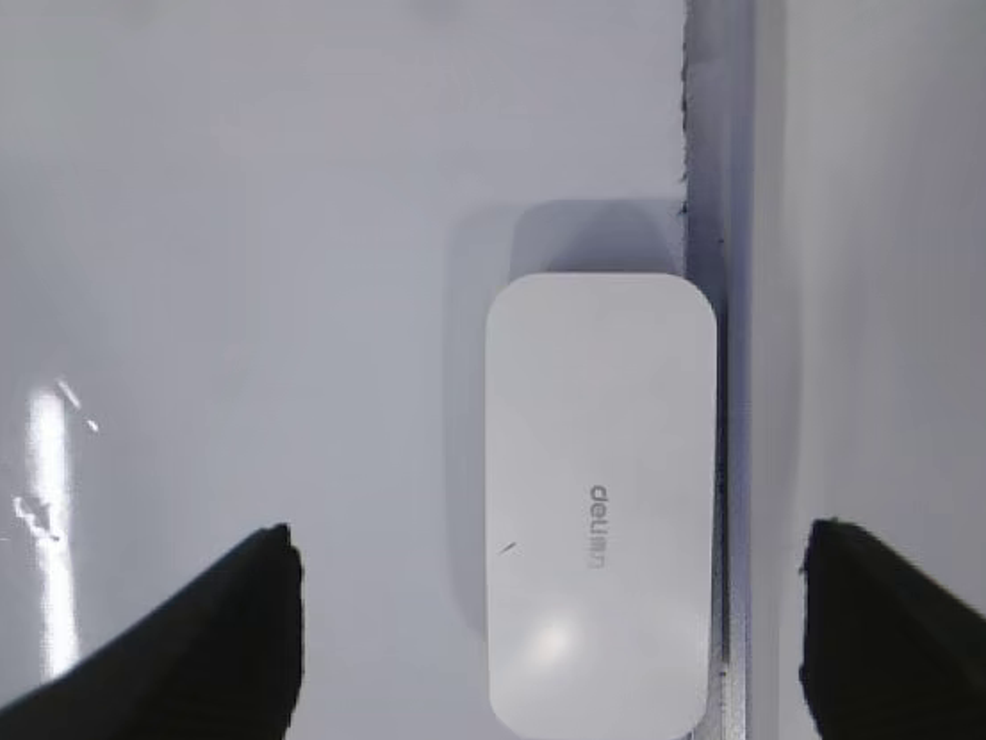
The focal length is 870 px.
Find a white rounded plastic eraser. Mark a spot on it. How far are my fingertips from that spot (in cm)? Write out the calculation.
Where the fingertips would meet: pixel (548, 579), depth ~ 12.1 cm
White rounded plastic eraser: pixel (598, 357), depth ~ 24.5 cm
Ahead = object depth - fingertip depth = 24.5 - 12.1 = 12.4 cm
Right of the fingertips ~ 1.3 cm
Down from the fingertips ~ -3.6 cm
Total distance = sqrt(ahead**2 + right**2 + down**2) = sqrt(12.4**2 + 1.3**2 + (-3.6)**2) = 13.0 cm
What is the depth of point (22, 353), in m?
0.283
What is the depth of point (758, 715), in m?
0.293
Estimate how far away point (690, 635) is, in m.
0.257
